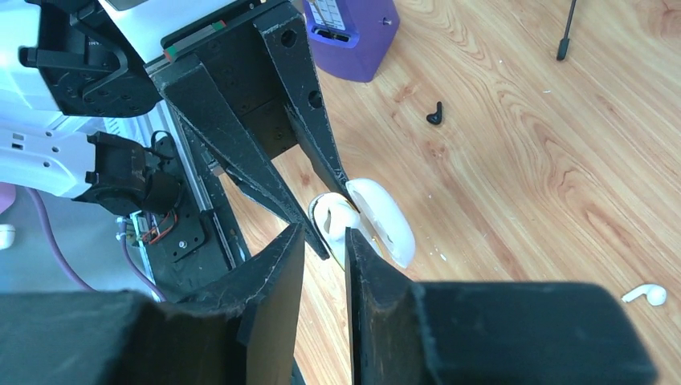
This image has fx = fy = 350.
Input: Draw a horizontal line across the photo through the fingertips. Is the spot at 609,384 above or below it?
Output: below
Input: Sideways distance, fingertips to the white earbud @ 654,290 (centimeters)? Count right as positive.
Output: 29.0
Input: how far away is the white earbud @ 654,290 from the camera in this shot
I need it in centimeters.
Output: 30.6
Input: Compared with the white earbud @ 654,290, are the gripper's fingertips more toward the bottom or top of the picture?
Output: top
